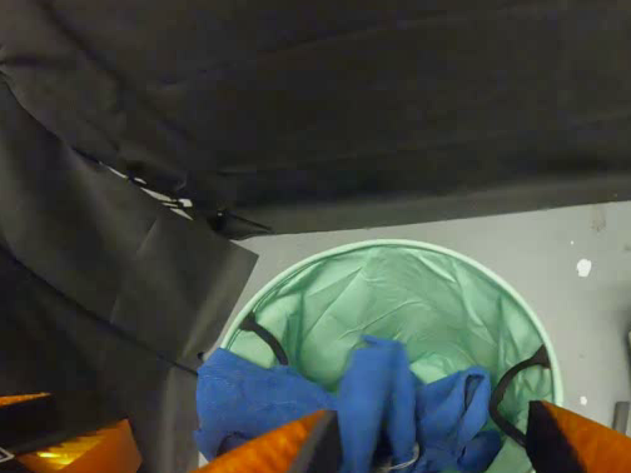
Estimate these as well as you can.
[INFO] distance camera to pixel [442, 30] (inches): 26
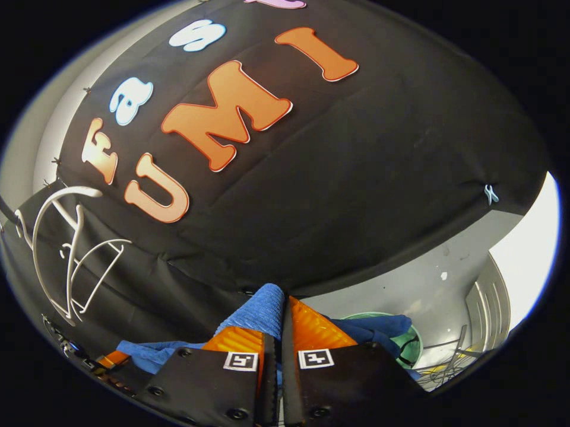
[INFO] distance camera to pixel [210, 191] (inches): 27
